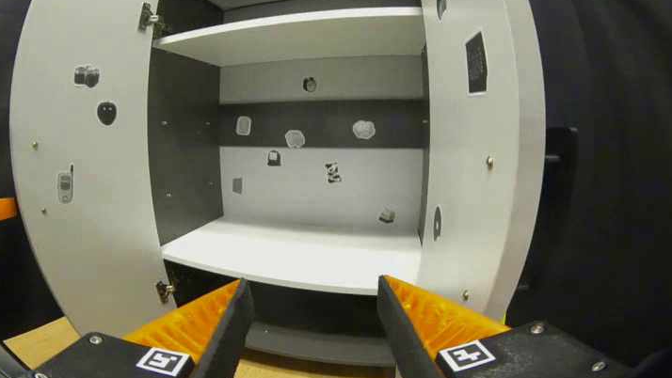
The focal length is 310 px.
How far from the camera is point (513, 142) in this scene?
0.122 metres

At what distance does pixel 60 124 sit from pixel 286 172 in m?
0.494

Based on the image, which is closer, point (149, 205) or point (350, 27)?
point (350, 27)

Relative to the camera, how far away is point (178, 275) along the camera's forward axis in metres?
0.553

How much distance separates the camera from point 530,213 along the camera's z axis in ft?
0.401

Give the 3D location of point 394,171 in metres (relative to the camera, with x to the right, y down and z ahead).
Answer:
(0.128, -0.040, 0.645)

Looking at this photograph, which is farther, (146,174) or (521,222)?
(146,174)

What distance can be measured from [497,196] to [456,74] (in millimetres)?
125

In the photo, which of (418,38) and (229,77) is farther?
(229,77)

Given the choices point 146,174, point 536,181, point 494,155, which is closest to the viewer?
point 536,181

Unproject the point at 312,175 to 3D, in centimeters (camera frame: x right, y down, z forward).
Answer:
(-5.4, -3.5, 68.4)

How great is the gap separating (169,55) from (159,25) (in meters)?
0.075

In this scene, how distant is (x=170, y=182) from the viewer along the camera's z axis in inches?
21.41

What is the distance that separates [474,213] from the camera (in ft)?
0.602

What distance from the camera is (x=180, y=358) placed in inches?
2.78

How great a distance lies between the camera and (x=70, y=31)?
24.1cm

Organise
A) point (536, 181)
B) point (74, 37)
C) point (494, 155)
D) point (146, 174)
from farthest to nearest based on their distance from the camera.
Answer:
point (146, 174) → point (74, 37) → point (494, 155) → point (536, 181)

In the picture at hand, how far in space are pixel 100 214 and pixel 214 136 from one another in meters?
0.367

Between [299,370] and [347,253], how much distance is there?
13.49 inches

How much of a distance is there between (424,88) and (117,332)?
0.792 m

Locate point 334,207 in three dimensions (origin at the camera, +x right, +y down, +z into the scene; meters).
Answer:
(-0.003, 0.049, 0.699)

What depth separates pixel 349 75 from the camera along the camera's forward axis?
0.591m

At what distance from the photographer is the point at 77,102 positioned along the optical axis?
0.973 feet
